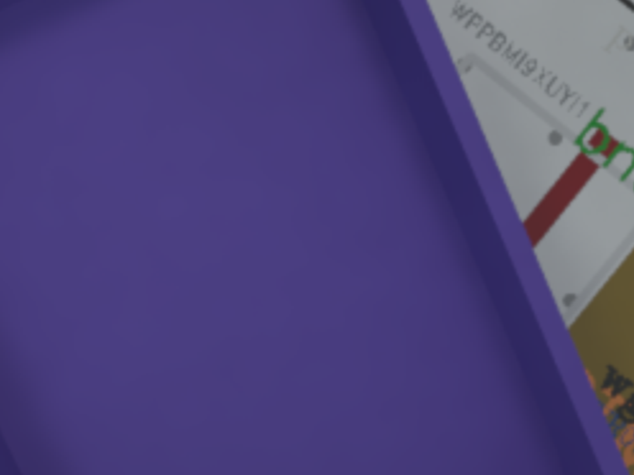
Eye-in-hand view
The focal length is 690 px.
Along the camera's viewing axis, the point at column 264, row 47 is 24.6 centimetres out.
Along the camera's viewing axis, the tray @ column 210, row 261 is 25.6 centimetres out.
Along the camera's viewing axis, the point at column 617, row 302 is 29.6 centimetres out.
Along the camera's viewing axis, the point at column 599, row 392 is 30.2 centimetres out.
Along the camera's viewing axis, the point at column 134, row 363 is 25.6 centimetres out.
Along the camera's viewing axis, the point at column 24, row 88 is 22.9 centimetres out.
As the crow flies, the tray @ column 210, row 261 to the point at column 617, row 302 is 15.5 centimetres.
